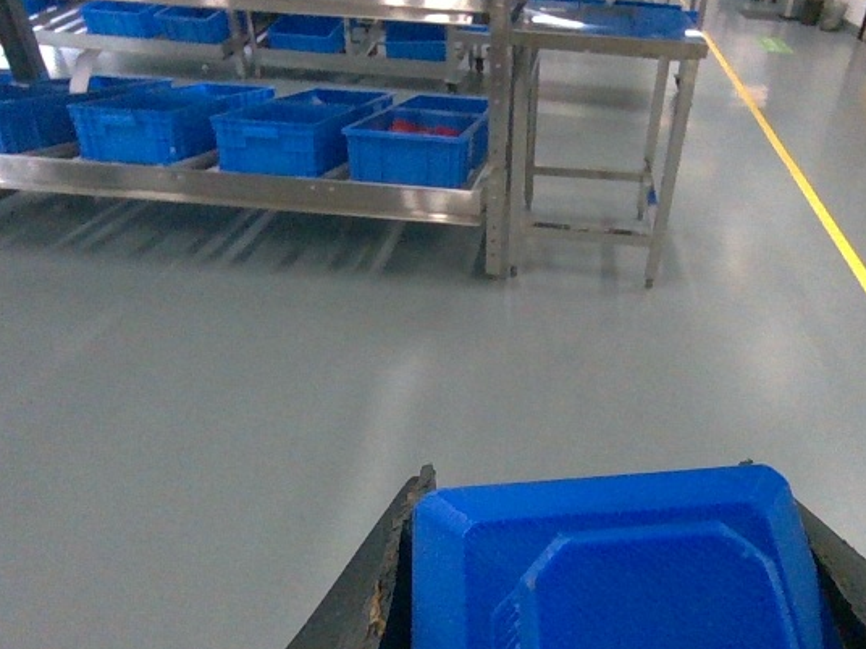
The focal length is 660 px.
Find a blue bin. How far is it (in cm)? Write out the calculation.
Location: (386, 155)
Endpoints: (347, 141), (473, 151)
Apparent size = √((473 − 347)² + (151 − 141)²) = 126 px
True size ≈ 35.9 cm
Distance from the camera = focal length × true size ÷ apparent size = 660 × 35.9 ÷ 126 = 188.0 cm
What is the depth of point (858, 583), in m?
0.073
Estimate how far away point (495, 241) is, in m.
2.140
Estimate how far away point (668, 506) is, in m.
0.069
